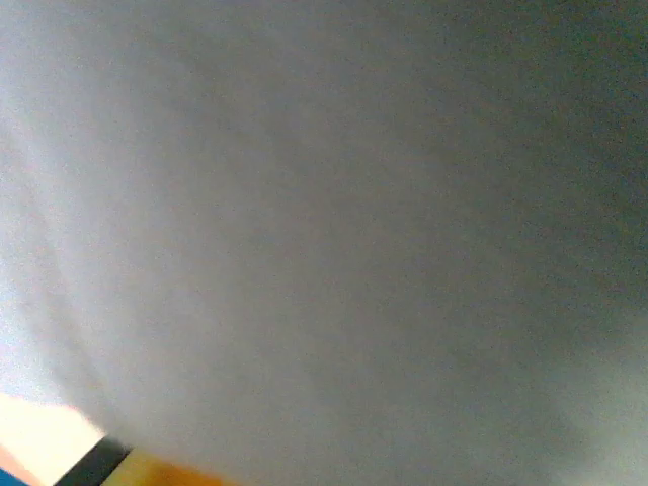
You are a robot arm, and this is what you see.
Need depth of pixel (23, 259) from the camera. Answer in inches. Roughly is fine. 5 in
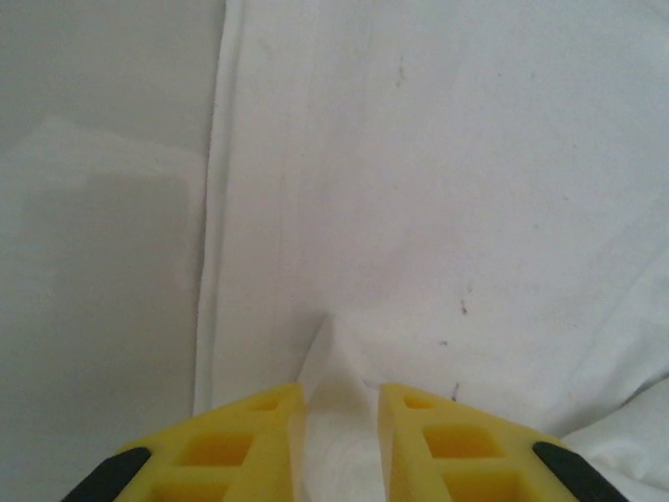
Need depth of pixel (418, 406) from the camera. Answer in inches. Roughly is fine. 3 in
